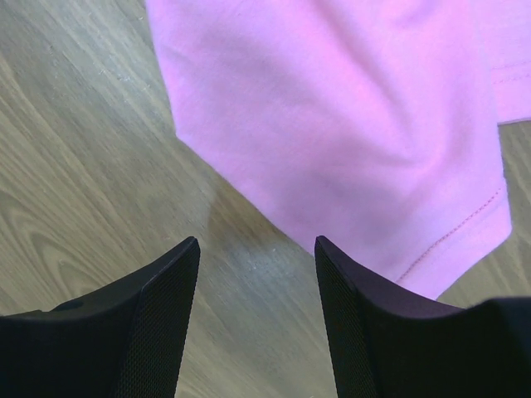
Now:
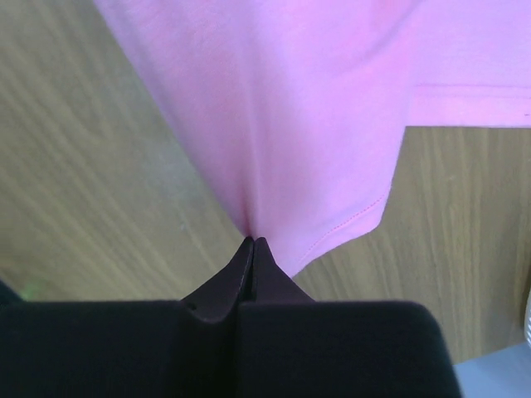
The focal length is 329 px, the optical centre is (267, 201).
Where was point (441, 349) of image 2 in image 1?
on the gripper
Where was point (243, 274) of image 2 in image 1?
on the gripper
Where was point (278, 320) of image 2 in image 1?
on the gripper
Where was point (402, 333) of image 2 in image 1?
on the gripper
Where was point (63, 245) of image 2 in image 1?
out of view
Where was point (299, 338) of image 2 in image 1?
on the gripper
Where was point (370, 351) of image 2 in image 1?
on the gripper
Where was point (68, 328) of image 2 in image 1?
on the gripper
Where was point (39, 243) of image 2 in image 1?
out of view
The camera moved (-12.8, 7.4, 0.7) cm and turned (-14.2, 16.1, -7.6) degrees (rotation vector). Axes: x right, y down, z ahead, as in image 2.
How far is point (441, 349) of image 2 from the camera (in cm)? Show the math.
Same point in image 1: it moves with the camera, so can't triangulate
Estimated depth ≈ 3.1 cm
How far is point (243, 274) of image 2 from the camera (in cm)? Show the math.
Same point in image 1: it moves with the camera, so can't triangulate
Estimated depth ≈ 9.9 cm
